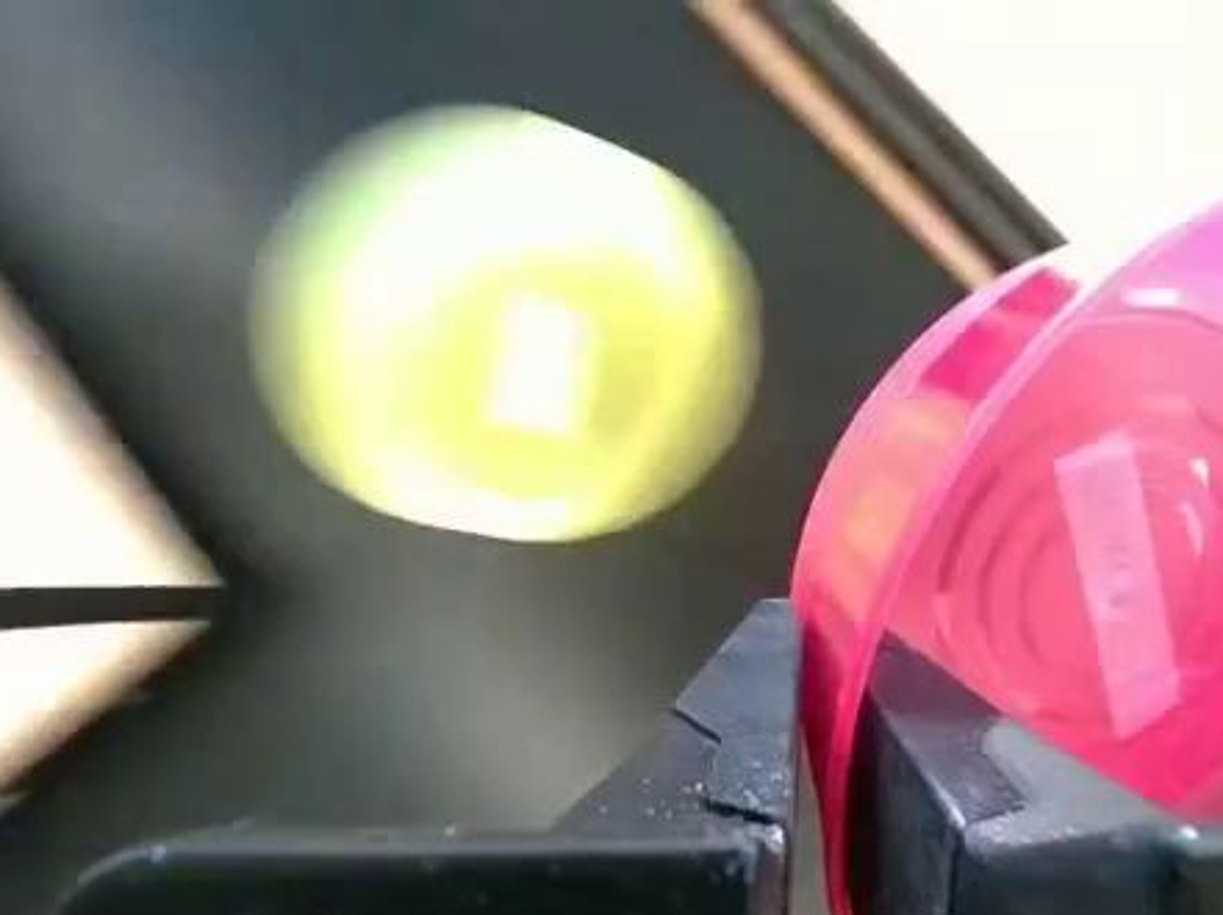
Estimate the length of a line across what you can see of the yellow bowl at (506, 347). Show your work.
Actual span ~ 16.6 cm
Edge pixels: (260, 264), (753, 387)
Span in the image = sqrt((753 - 260)**2 + (387 - 264)**2) = 508 px
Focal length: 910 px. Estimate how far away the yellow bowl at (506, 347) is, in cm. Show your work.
Distance from the camera = focal length * actual span / span in the image = 910 * 16.6 / 508 = 29.7 cm
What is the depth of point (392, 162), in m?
0.298
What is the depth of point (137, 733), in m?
0.271
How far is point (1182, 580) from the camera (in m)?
0.137
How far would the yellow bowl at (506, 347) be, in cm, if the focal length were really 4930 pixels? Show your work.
Distance from the camera = focal length * actual span / span in the image = 4930 * 16.6 / 508 = 161.1 cm
